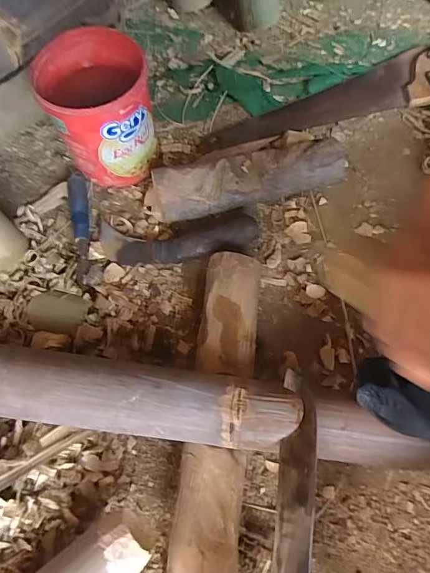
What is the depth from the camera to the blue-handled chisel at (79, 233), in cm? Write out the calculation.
Edge pixels: (77, 171), (82, 284)
True size across the line of sight ≈ 15.8 cm
Size in pixels = sqrt((82 - 77)^2 + (284 - 171)^2) = 113 px
Focal length ≈ 410 px
Distance = focal length * true size / size in pixels = 410 * 15.8 / 113 = 57.3 cm
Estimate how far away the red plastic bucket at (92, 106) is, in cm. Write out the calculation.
Edge pixels: (96, 25), (96, 184)
True size across the line of sight ≈ 22.3 cm
Size in pixels = 184 - 25 = 159 px
Distance = focal length * true size / size in pixels = 410 * 22.3 / 159 = 57.5 cm
